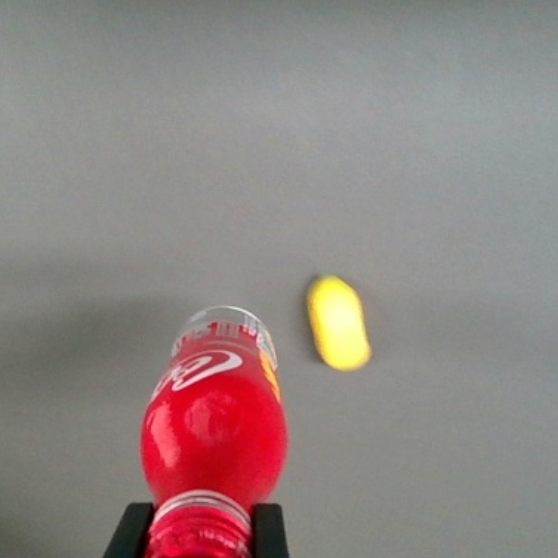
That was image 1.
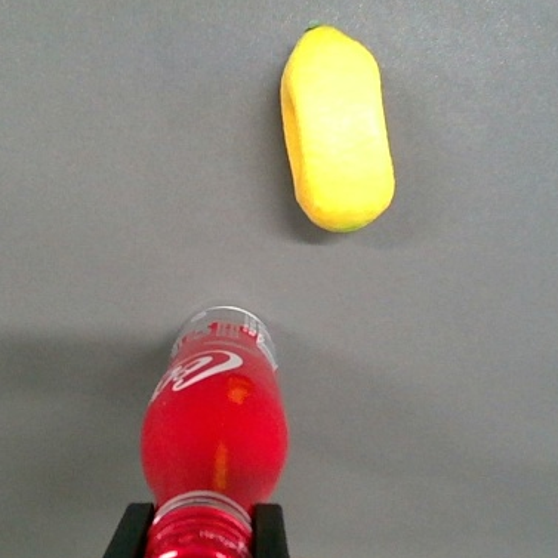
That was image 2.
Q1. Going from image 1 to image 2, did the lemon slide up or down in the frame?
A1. Up.

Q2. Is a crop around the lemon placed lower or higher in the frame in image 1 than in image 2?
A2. Lower.

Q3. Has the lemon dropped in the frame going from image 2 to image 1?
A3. Yes.

